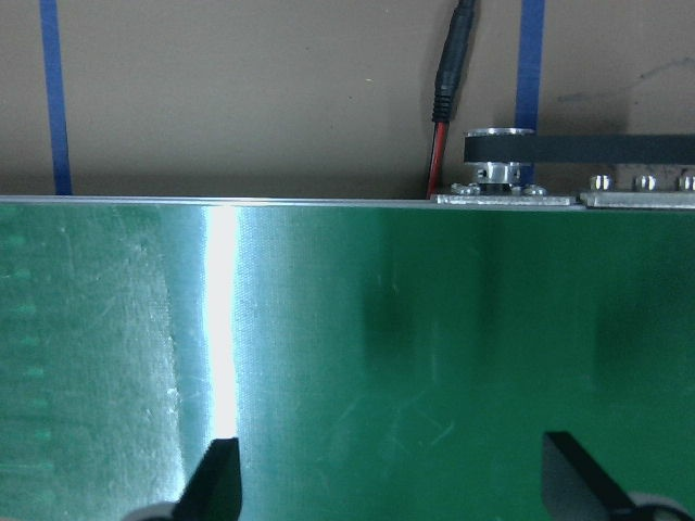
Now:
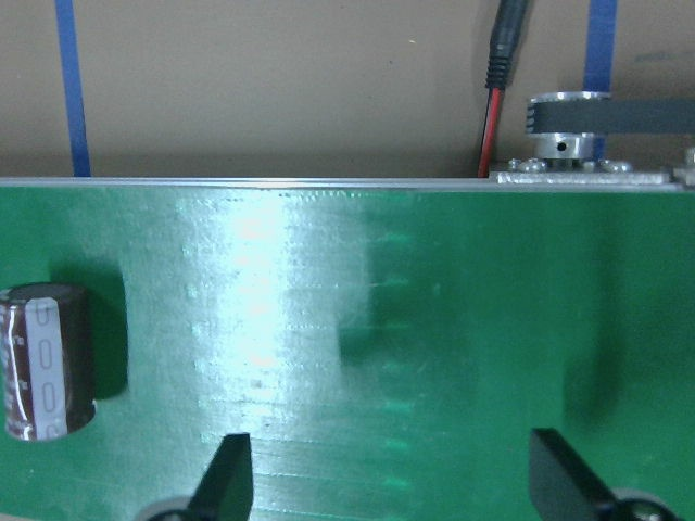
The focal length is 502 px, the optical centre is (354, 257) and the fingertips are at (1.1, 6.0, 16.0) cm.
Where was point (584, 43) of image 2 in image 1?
[515, 85]
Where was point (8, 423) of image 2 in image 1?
out of view
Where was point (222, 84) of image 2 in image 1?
[198, 112]
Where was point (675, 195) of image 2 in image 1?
[581, 214]
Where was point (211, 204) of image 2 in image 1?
[189, 220]
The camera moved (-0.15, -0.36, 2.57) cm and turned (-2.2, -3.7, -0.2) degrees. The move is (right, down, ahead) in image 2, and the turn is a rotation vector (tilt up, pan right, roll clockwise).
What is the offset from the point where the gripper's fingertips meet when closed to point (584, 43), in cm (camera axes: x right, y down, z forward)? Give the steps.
In image 1: (515, 85)
Lens distortion: small
With the camera's turn undone = (515, 85) rotated by (2.2, 3.7, 0.2) degrees = (555, 59)
Disparity in x = 555 - 584 = -29 px
Pixels from centre = 555 - 354 = 201 px
Depth = (focal length * move right - pixels from centre * move ahead) / disparity = (502 * (-0.15) - 201 * 2.57) / (-29) = (-75.3 - 516.57) / (-29) = -591.87 / (-29) = 20.4 cm
Right of the camera = (x - centre x) * depth / focal length = (584 - 354) * 20.4 / 502 = 9.3 cm
Down from the camera = (y - centre y) * depth / focal length = (43 - 257) * 20.4 / 502 = -8.7 cm
From the fingertips = (right, down, depth) - fingertips = (9.3, -8.7, 20.4) - (1.1, 6.0, 16.0) = (8.2, -14.7, 4.4) cm
Would the fingertips close on that exact spot? no
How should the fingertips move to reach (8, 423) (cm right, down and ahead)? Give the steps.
In image 1: out of view, so can't triangulate
Estimated depth: about 18.9 cm
Right of the camera = (x - centre x) * depth / focal length = (8 - 354) * 18.9 / 502 = -13.0 cm
Down from the camera = (y - centre y) * depth / focal length = (423 - 257) * 18.9 / 502 = 6.2 cm
From the fingertips = (right, down, depth) - fingertips = (-13.0, 6.2, 18.9) - (1.1, 6.0, 16.0) = (-14.1, 0.2, 2.9) cm
Would the fingertips close on that exact spot? no
